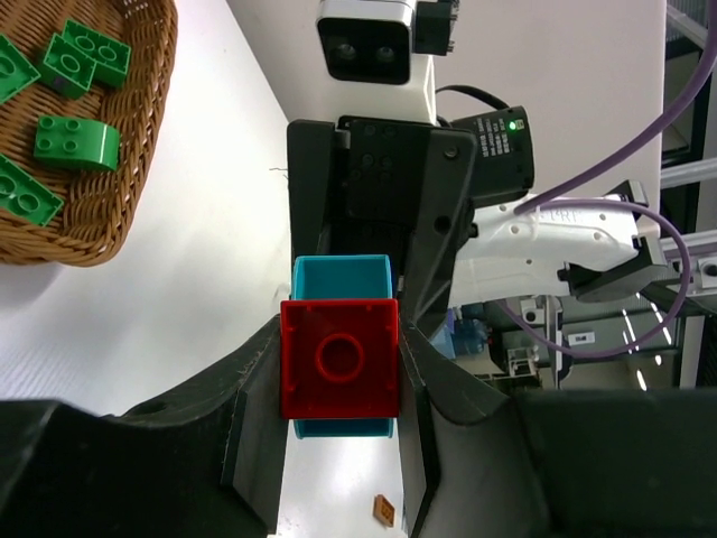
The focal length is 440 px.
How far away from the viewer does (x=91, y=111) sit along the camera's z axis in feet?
1.185

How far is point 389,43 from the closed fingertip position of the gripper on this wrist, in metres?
0.126

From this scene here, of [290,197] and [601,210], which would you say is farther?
[601,210]

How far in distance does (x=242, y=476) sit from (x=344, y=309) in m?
0.050

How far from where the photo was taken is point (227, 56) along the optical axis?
1.917ft

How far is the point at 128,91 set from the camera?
0.369m

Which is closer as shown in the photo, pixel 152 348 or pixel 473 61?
pixel 152 348

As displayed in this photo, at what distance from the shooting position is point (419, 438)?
8.4cm

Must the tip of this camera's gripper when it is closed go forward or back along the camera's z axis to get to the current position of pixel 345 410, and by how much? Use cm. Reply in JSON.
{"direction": "back", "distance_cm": 3.4}

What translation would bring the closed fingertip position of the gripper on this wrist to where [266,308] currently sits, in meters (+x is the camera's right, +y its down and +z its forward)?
(-0.117, 0.032, 0.412)

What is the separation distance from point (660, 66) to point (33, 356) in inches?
32.70

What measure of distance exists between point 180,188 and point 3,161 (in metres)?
0.183

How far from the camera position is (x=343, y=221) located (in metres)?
0.237

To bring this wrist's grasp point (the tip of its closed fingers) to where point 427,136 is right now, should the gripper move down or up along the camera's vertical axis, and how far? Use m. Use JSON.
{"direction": "up", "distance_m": 0.083}

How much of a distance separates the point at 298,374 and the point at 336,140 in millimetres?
139

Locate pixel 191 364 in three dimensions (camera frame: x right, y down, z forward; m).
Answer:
(-0.167, 0.093, 0.425)

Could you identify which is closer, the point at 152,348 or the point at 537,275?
the point at 152,348

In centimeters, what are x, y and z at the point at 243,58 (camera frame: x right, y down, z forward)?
(-16.9, -29.9, 62.0)

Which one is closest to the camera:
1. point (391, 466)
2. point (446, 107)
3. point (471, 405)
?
point (471, 405)

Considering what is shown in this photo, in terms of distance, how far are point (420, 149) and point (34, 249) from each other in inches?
8.88

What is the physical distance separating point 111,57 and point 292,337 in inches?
14.43

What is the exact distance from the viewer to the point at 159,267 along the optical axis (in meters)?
0.411

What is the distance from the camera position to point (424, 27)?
0.185 meters

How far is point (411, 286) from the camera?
0.649 ft

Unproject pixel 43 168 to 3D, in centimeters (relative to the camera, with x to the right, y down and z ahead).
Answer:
(-23.2, -7.3, 31.5)

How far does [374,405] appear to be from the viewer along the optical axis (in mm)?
116

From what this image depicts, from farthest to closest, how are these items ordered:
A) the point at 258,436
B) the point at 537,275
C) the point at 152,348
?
the point at 537,275, the point at 152,348, the point at 258,436
